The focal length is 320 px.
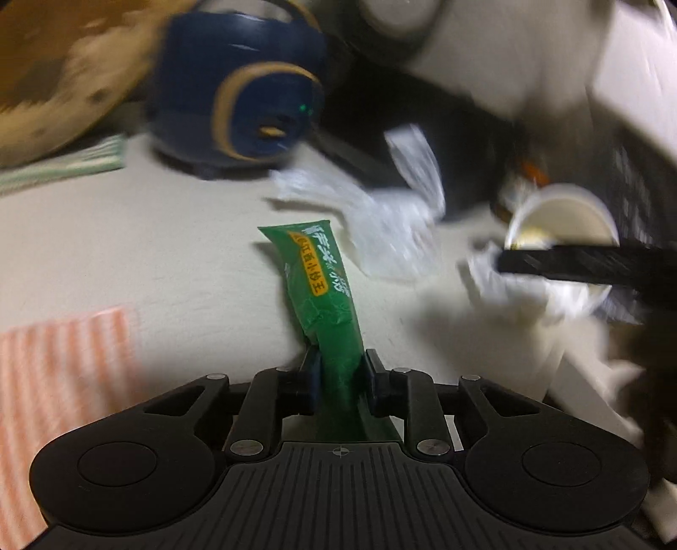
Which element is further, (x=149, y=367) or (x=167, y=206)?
(x=167, y=206)

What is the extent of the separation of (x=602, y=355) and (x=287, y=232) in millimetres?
420

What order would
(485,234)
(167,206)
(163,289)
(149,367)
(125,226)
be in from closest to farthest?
(149,367)
(163,289)
(125,226)
(167,206)
(485,234)

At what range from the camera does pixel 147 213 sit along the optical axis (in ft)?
0.827

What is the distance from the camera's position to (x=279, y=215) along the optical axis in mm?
308

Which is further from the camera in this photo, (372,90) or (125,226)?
(372,90)

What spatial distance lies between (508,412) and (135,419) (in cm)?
9.9

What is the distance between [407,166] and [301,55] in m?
0.163

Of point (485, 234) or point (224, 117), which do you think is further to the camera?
point (485, 234)

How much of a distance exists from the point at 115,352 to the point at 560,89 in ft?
2.410

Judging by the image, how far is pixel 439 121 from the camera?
1.067 ft

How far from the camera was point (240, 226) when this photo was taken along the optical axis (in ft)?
0.907

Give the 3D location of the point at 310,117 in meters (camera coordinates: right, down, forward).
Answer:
(-0.031, -0.175, 0.312)

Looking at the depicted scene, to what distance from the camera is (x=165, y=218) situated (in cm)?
25.5

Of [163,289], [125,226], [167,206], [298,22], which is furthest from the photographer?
[298,22]

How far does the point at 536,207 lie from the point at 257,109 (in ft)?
1.026

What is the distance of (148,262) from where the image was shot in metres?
0.211

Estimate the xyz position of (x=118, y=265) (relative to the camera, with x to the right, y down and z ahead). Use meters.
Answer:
(-0.167, -0.010, 0.199)

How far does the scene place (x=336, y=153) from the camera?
450 mm

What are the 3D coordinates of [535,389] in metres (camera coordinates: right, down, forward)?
(0.172, 0.097, 0.228)

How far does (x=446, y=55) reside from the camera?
0.542 m

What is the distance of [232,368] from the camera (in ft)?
0.574

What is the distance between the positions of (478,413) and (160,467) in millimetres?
76
